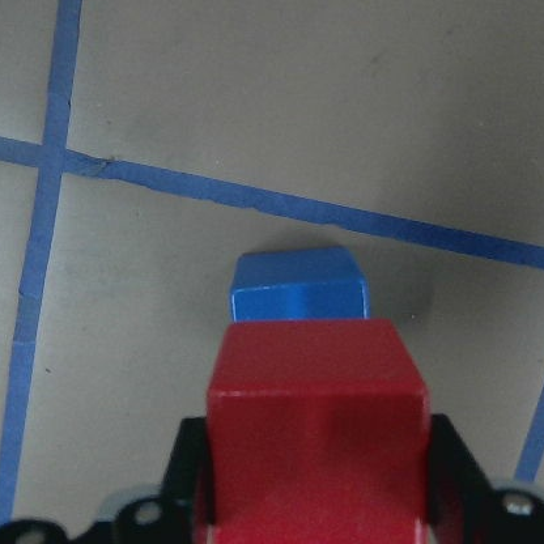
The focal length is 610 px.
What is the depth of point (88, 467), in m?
0.28
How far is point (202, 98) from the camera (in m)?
0.25
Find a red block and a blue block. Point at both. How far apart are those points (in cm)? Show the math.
Red block: pixel (319, 419), depth: about 13.4 cm
Blue block: pixel (298, 283), depth: about 21.5 cm
Gap across the image: about 2.3 cm
Depth gap = 21.5 - 13.4 = 8.1 cm
Total distance = sqrt(gap across the image^2 + depth gap^2) = sqrt(2.3^2 + 8.1^2) = 8.4 cm
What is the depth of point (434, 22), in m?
0.24
